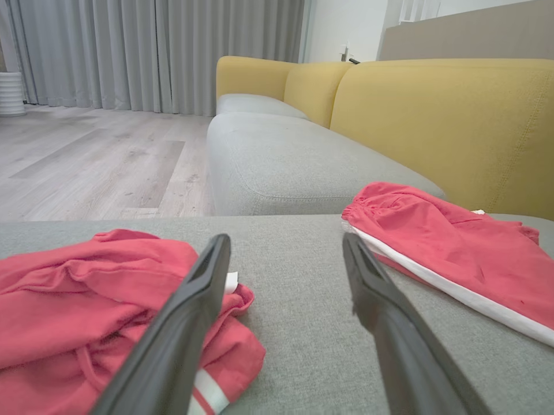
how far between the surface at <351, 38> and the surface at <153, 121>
around 76.9 inches
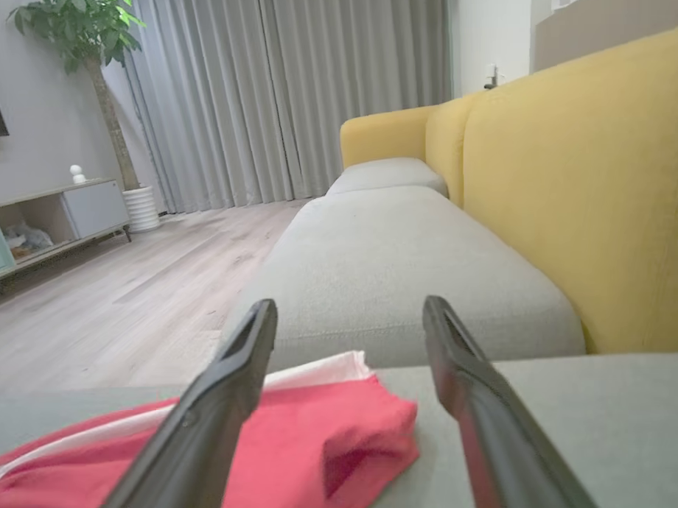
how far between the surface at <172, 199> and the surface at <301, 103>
around 65.1 inches
